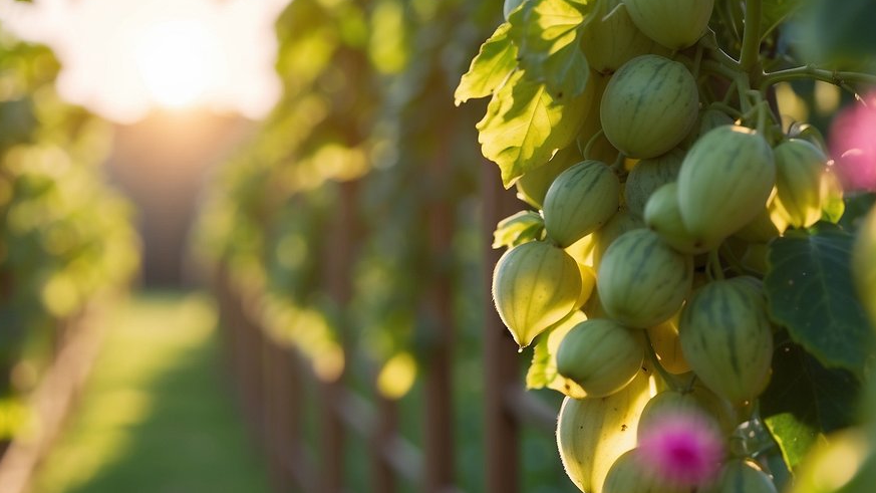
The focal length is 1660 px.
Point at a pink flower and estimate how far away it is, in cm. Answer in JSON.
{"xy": [682, 445], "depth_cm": 98.6}
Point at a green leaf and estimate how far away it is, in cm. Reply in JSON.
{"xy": [819, 295], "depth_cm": 96.8}
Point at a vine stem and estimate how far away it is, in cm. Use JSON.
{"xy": [752, 4], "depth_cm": 104.2}
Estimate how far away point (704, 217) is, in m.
0.95
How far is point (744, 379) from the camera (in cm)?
97.6
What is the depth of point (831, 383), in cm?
101.8
